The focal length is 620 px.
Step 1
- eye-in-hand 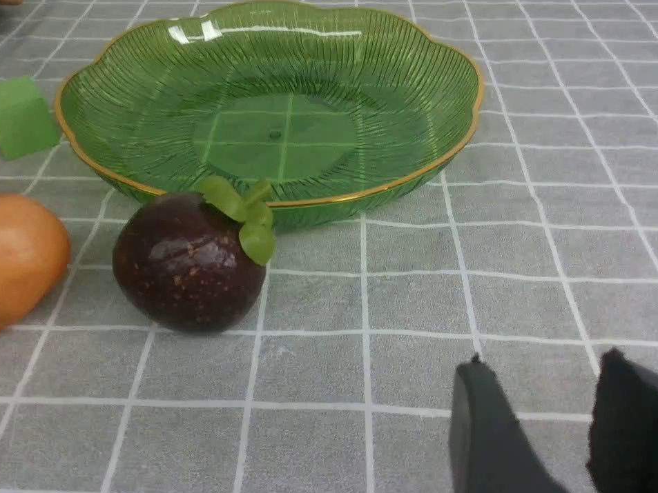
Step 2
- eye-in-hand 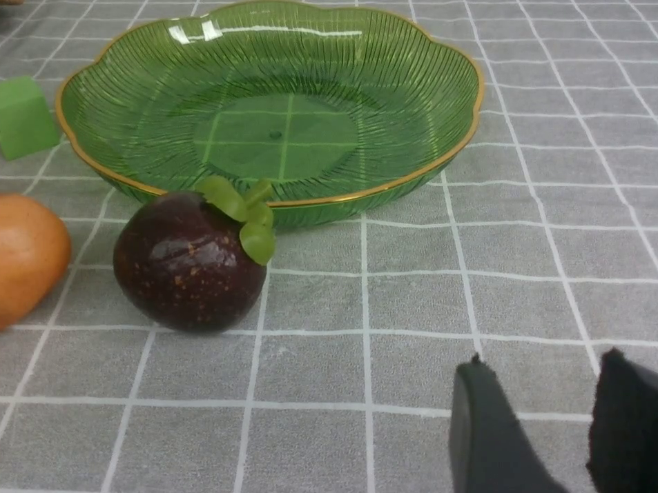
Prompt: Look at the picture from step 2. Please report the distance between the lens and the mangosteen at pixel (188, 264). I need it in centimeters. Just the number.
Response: 24.6

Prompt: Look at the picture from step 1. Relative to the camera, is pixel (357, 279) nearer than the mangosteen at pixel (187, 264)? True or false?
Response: False

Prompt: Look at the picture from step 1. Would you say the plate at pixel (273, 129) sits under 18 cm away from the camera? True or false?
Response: False

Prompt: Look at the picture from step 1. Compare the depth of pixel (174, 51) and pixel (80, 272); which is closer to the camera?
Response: pixel (80, 272)

